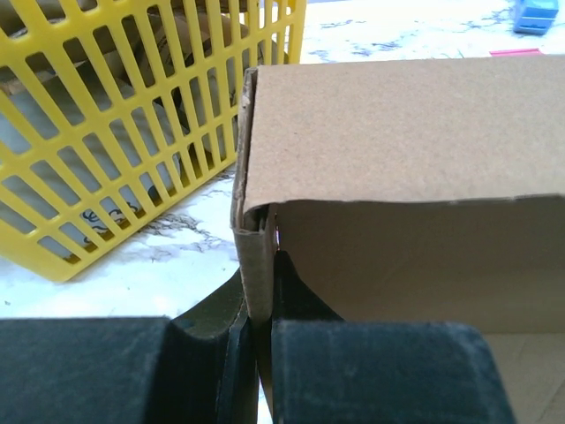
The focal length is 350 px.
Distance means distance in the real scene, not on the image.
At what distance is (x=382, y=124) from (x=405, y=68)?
1.02 inches

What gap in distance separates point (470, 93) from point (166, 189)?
23.4 cm

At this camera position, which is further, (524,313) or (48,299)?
(48,299)

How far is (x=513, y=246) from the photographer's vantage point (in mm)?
156

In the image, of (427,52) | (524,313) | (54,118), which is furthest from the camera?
(427,52)

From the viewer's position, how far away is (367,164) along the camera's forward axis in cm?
7.3

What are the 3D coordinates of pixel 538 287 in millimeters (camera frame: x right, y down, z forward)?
(134, 38, 181)

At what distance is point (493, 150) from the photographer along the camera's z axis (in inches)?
2.95

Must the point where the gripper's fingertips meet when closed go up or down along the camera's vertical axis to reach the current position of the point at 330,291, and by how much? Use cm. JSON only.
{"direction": "down", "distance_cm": 1.9}

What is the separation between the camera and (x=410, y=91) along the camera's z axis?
0.088 m

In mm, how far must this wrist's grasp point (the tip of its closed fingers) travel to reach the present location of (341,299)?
55

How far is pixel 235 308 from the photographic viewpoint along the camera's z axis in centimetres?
8.5

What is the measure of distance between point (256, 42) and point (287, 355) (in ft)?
0.834

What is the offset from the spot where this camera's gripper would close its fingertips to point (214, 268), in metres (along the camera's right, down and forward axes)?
(-0.047, 0.022, 0.116)

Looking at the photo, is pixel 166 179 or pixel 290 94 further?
pixel 166 179

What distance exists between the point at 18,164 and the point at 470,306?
0.833 feet

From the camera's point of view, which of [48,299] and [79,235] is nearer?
[79,235]

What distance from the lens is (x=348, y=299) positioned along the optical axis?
7.20 inches

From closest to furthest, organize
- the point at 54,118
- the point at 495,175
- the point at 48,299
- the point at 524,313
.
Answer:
1. the point at 495,175
2. the point at 54,118
3. the point at 524,313
4. the point at 48,299

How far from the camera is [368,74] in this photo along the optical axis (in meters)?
0.094

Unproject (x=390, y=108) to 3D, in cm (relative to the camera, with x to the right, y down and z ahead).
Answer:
(2.6, -2.6, 8.4)

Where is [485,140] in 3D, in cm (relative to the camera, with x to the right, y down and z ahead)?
(4.5, -1.7, 7.7)

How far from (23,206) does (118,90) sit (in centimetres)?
8.4

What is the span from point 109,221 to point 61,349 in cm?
24.0

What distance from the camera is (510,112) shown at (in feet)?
0.270

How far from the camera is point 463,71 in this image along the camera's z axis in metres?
0.093

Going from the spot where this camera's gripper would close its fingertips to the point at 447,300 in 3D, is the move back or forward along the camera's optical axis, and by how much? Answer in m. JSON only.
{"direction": "forward", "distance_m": 0.038}
